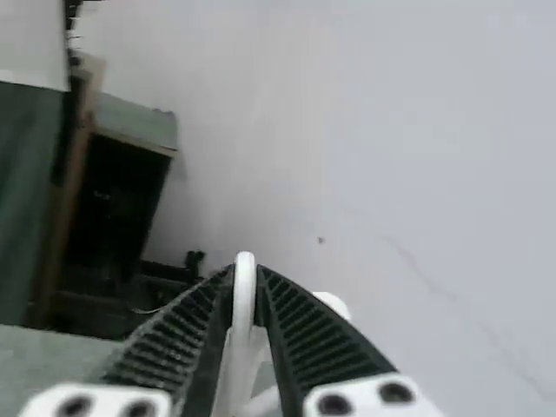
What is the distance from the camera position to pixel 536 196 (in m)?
0.505

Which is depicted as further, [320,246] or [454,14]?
[320,246]

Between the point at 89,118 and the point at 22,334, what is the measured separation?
826mm

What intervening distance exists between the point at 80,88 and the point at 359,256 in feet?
2.891

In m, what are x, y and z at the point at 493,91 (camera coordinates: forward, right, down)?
(0.590, 0.328, -0.168)

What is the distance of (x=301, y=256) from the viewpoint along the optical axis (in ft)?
3.473

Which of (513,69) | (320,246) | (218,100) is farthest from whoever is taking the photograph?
(218,100)

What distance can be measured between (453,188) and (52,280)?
131.6 centimetres

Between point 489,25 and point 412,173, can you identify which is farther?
point 412,173

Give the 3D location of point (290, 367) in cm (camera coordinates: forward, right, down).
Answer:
(8.8, 0.4, 3.6)

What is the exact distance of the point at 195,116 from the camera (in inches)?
68.19

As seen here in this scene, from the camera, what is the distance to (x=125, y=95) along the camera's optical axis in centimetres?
169.2

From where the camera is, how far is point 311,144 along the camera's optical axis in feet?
3.606

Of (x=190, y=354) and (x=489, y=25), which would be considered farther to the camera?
(x=489, y=25)

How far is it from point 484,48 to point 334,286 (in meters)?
0.544

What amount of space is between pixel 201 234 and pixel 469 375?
1.508 metres

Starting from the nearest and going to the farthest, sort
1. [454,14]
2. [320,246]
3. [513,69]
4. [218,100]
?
[513,69] < [454,14] < [320,246] < [218,100]

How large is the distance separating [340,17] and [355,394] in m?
1.130

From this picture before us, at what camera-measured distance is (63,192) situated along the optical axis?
1.238 metres

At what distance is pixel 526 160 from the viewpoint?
0.525 m

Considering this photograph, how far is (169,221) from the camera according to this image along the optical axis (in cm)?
189.1

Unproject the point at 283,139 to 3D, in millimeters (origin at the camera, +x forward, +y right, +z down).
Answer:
(1272, 34, -209)

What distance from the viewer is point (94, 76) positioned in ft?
3.690
